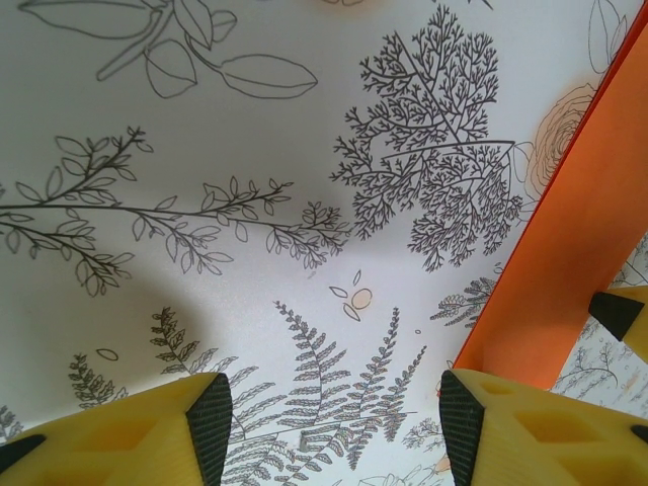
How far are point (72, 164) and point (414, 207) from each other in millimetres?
83

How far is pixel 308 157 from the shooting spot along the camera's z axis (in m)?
0.091

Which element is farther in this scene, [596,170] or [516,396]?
[596,170]

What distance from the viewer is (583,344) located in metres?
0.223

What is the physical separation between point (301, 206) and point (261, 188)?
0.037ft

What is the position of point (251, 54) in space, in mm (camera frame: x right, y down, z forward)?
(-15, -37, 76)

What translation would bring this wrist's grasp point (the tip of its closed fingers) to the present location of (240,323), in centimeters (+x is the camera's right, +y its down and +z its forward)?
(-2.4, -1.4, 0.8)

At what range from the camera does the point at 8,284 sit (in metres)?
0.073

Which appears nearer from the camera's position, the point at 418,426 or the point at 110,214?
the point at 110,214

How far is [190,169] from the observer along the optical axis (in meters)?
0.080

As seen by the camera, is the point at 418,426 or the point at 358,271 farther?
the point at 418,426

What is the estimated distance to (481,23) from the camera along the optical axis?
0.098m

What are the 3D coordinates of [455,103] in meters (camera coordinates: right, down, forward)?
(0.034, -0.037, 0.105)

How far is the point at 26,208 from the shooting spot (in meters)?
0.069

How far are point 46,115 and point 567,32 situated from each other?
5.21 inches

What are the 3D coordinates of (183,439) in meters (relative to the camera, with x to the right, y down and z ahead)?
(-0.025, 0.034, 0.068)

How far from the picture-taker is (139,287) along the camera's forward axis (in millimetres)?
85

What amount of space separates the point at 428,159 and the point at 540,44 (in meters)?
0.046

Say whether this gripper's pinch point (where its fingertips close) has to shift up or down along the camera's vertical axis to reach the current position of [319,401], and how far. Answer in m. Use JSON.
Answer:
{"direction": "down", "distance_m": 0.018}

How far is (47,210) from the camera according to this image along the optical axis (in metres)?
0.071

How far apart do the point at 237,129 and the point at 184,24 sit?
0.020m

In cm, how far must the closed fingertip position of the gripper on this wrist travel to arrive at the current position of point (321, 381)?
3.5

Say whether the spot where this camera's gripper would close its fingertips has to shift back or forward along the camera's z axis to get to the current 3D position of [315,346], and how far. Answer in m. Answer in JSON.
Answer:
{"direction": "forward", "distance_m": 0.025}

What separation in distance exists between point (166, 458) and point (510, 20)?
0.124 metres

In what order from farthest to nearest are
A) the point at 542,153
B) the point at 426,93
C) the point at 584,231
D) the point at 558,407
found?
the point at 584,231 > the point at 542,153 > the point at 426,93 > the point at 558,407

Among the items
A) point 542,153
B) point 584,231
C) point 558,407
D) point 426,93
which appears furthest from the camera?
point 584,231

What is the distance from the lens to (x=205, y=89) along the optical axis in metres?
0.075
